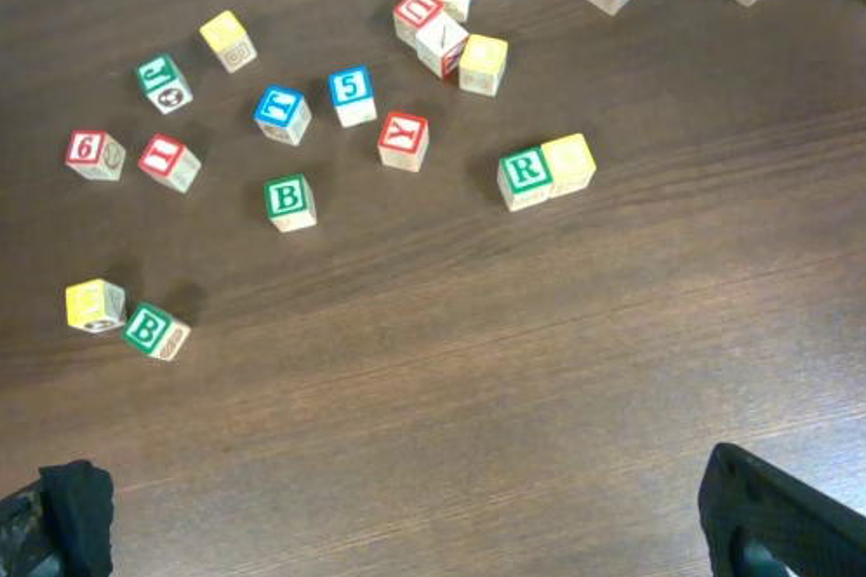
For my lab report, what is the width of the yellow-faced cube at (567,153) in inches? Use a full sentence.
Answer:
The yellow-faced cube at (567,153) measures 1.2 inches across.
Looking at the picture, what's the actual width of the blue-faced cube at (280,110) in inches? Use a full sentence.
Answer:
The true width of the blue-faced cube at (280,110) is 1.6 inches.
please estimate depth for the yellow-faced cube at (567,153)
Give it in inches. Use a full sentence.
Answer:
The yellow-faced cube at (567,153) appears at a camera distance of 15.7 inches.
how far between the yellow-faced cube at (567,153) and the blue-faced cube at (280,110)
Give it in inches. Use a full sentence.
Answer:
The yellow-faced cube at (567,153) and the blue-faced cube at (280,110) are 8.6 inches apart.
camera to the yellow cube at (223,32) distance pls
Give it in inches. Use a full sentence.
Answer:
Along the camera's viewing axis, the yellow cube at (223,32) is 18.3 inches out.
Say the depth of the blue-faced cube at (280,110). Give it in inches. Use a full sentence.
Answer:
The distance between the lens and the blue-faced cube at (280,110) is 17.2 inches.
